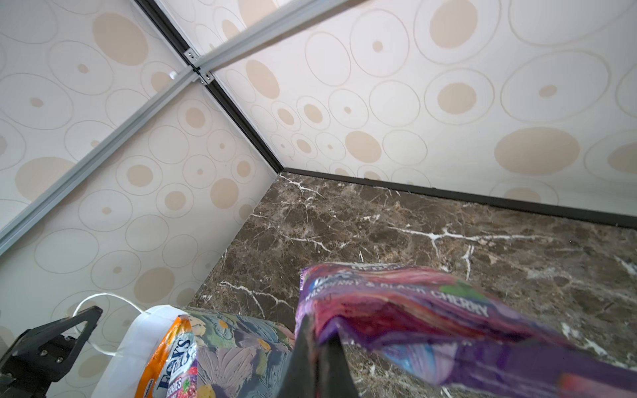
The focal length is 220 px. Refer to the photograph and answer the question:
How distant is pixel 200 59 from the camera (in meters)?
0.61

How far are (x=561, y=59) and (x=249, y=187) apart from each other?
84.6cm

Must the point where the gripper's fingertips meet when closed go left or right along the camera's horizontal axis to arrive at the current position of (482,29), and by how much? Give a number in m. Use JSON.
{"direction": "right", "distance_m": 0.217}

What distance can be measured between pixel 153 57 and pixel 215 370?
0.73 metres

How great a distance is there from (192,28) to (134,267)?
639 millimetres

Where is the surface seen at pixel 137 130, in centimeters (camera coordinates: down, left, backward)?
(-16.6, 48.1, -59.2)

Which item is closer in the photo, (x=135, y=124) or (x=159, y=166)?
(x=135, y=124)

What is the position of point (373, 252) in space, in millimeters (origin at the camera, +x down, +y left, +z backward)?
(120, -128, -517)

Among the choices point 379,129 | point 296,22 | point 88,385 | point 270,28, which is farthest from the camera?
point 88,385

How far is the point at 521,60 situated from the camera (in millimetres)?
296

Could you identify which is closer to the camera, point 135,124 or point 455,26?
point 455,26

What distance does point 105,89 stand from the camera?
21.62 inches

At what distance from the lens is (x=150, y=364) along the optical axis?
0.36 metres

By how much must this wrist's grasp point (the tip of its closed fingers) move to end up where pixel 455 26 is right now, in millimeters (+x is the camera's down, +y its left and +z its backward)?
(-269, -188, -210)

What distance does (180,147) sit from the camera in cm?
68.8

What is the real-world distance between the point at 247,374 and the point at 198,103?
70.4 centimetres

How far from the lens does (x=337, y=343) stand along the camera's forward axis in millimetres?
74

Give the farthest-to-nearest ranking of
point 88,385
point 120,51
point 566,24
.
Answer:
1. point 88,385
2. point 120,51
3. point 566,24

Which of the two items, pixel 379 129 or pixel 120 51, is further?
pixel 120 51

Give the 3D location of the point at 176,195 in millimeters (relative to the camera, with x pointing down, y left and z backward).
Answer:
(-4, 443, -698)

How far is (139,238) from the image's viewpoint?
0.64 meters

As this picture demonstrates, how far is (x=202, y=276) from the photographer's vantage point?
0.80m

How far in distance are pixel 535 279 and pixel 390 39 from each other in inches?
17.00

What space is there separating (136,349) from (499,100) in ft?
2.22

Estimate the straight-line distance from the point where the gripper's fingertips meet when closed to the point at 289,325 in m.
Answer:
0.48

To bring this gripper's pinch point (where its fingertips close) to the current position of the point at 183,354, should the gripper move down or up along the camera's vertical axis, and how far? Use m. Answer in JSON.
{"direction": "down", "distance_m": 0.176}

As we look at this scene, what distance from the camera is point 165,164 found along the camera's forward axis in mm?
664
